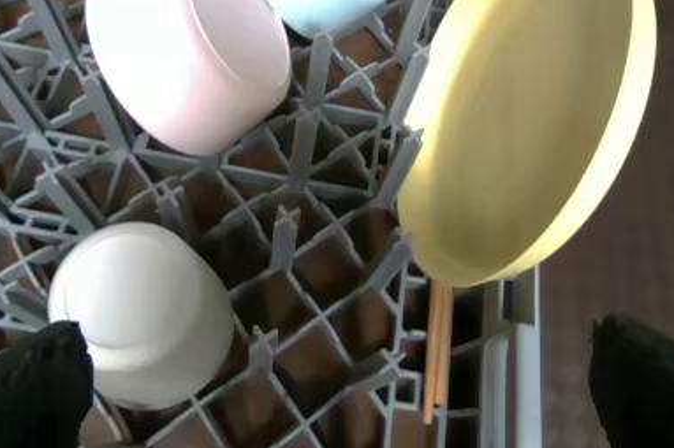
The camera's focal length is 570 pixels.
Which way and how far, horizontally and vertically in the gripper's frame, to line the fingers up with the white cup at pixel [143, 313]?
0.069 m to the left, 0.075 m down
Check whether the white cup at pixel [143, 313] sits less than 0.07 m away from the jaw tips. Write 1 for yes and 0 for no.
0
